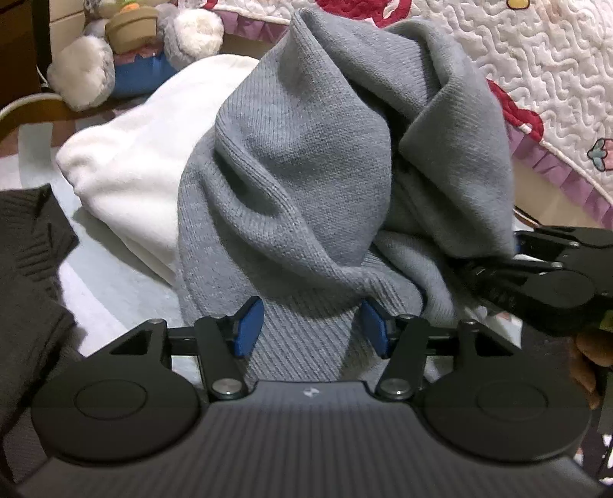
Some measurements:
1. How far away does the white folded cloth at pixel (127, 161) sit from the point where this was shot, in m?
~0.20 m.
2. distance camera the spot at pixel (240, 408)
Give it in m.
~0.05 m.
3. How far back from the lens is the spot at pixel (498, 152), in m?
~0.14 m.
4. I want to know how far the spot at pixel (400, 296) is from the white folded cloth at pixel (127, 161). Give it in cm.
~23 cm.
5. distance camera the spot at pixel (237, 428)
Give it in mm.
~47 mm.
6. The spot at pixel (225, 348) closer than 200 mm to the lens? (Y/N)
Y.
